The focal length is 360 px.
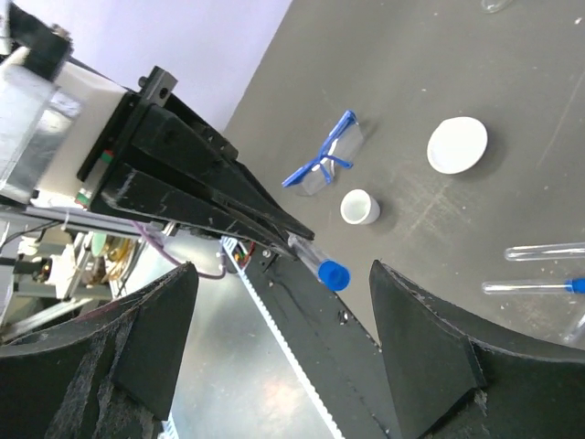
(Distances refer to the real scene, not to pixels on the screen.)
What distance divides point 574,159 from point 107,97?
0.39 metres

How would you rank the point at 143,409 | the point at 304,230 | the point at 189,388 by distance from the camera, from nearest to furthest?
the point at 143,409 < the point at 304,230 < the point at 189,388

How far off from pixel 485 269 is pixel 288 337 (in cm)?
29.7

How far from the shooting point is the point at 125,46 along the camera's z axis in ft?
2.17

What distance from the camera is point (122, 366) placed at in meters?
0.08

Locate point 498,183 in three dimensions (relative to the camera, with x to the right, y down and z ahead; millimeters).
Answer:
(219, -42, 378)

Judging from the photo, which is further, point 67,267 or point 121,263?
point 67,267

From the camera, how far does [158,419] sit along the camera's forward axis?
105mm

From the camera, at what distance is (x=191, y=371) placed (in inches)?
28.19

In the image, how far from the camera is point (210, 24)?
27.73 inches

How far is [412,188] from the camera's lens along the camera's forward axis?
1.470 ft

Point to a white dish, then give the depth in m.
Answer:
(457,145), 0.402 m

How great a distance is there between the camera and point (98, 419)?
73 millimetres

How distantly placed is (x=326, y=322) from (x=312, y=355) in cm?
5.3

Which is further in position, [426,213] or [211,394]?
[211,394]

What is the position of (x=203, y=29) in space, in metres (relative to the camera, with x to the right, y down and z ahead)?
(-0.177, -0.383, 0.705)

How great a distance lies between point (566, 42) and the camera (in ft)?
1.17

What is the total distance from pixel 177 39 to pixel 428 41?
0.48 meters
